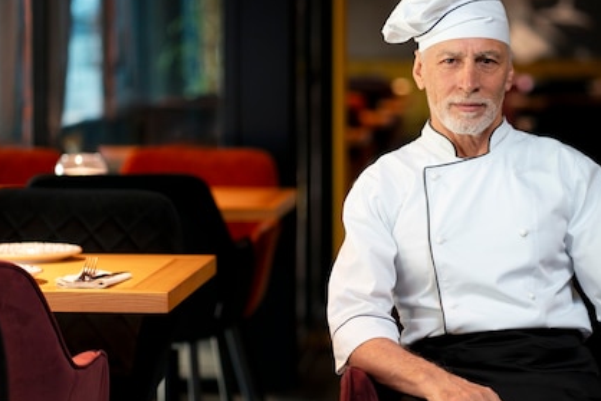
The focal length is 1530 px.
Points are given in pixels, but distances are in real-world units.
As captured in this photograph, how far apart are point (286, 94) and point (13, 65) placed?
1283 millimetres

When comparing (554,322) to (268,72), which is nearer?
(554,322)

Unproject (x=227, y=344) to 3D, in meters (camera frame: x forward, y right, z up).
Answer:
(5.42, -0.26, -0.51)

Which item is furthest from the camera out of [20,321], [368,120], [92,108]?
[368,120]

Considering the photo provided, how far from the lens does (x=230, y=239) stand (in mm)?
4487

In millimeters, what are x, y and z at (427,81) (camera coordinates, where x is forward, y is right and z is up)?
(2926, 244, 228)

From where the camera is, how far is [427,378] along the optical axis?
259cm

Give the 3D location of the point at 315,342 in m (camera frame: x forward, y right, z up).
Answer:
(6.59, 0.07, -0.61)

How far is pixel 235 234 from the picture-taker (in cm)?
547

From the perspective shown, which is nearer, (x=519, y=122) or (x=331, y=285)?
(x=331, y=285)

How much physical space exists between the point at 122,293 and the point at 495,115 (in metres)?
0.79

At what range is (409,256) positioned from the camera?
2826mm

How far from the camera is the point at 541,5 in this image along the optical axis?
14.2 metres

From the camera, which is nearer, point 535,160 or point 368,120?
point 535,160

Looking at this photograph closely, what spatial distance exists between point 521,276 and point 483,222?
0.12 metres

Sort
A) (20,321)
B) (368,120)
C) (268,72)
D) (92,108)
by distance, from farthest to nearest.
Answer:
(368,120)
(92,108)
(268,72)
(20,321)

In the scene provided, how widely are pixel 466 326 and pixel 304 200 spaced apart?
384 centimetres

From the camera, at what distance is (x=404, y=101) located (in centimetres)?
1431

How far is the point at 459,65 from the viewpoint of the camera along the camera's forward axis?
2879 mm

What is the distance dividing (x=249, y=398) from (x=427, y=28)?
2119mm

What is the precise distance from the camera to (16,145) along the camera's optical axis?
20.9ft

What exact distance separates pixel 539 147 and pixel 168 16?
13.7 ft

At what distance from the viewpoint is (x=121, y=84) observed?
6.94m
